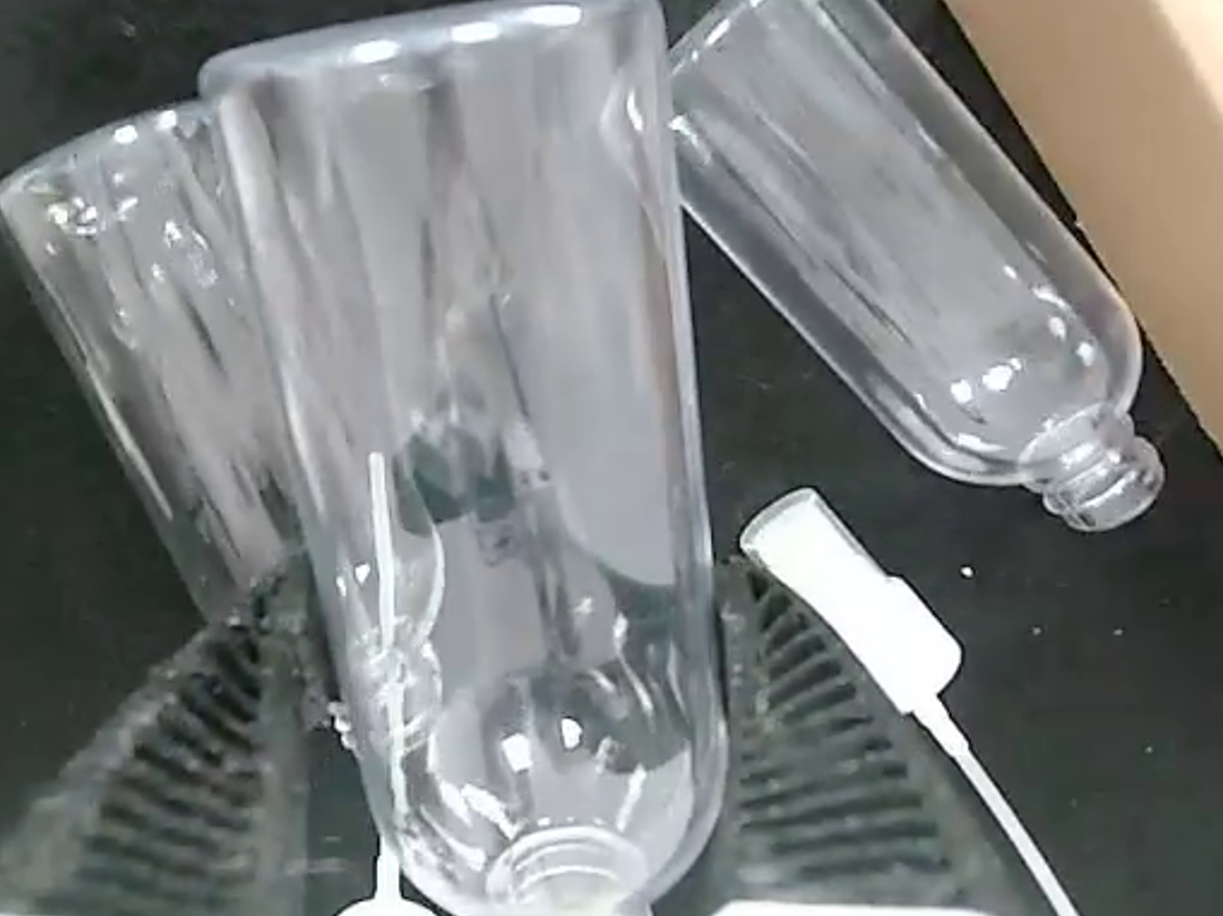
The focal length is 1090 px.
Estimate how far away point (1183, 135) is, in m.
0.16
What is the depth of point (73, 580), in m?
0.21
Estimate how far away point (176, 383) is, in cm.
17.3
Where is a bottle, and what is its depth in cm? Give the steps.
Position in the image: (846, 181)
Opposite edges: (707, 15), (1128, 519)
Apparent size = sqrt((1128 - 707)^2 + (519 - 15)^2) = 657 px
Real size ≈ 11.5 cm
Distance = focal length * real size / apparent size = 1090 * 11.5 / 657 = 19.1 cm
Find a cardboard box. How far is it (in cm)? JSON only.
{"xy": [1130, 37], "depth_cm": 16.0}
